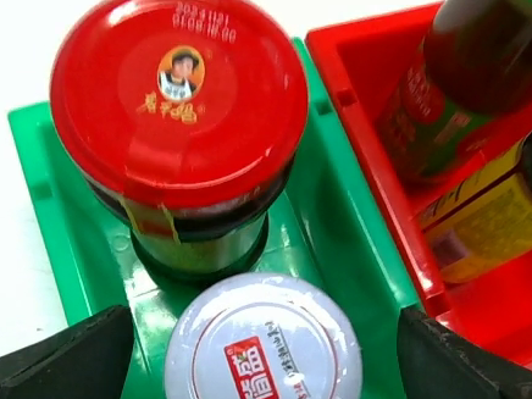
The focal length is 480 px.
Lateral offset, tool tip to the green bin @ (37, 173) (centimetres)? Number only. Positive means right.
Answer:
-8.2
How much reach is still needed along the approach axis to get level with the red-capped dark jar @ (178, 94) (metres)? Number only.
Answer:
0.027
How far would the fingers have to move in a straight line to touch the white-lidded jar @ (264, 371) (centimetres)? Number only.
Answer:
1.7
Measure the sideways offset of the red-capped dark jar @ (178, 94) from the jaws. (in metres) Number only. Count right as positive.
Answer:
-0.020
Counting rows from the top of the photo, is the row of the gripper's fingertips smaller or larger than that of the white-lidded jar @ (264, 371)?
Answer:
smaller
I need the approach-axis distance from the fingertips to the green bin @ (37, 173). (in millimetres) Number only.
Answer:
50
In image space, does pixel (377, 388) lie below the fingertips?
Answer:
yes
